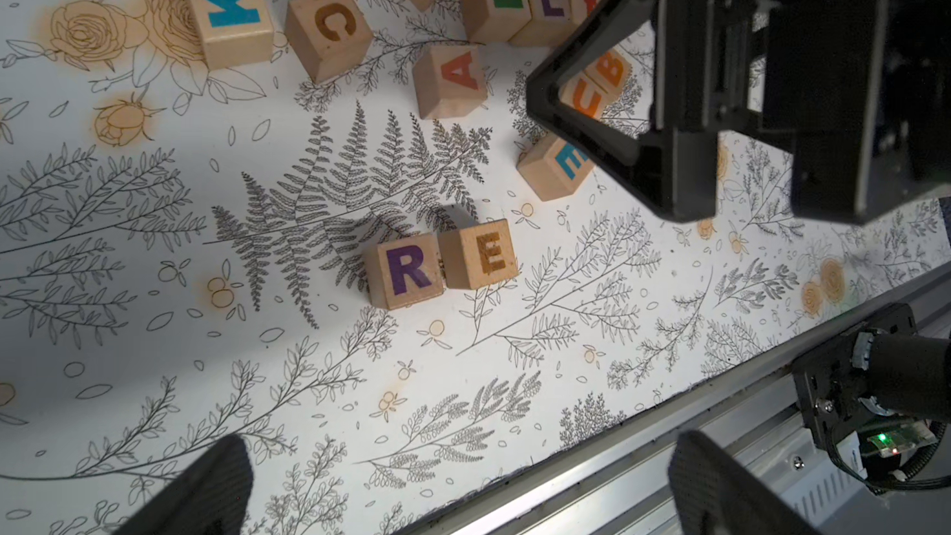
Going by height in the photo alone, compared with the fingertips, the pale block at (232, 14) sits higher.
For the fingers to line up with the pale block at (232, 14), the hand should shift 10cm left.
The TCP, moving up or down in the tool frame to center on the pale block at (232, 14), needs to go 7cm up.
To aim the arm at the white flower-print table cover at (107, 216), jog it 15cm left and 0cm up.
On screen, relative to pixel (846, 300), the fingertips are lower.
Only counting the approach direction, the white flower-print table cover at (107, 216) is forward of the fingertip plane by 10cm.
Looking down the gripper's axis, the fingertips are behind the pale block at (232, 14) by 14cm.
